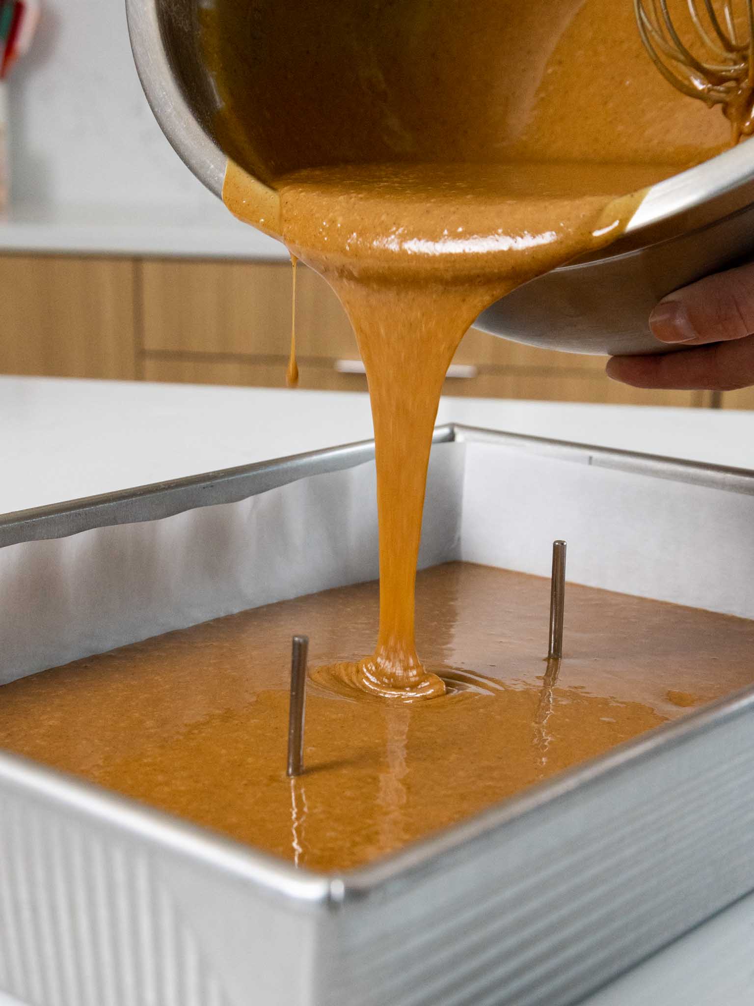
How wide does the thin metal rod near column 297, row 705 measure? Tell me briefly. 0.5 centimetres, roughly.
Where along the depth axis is the thin metal rod near column 297, row 705, counting from the camera? Tell me briefly. Depth: 66.7 centimetres.
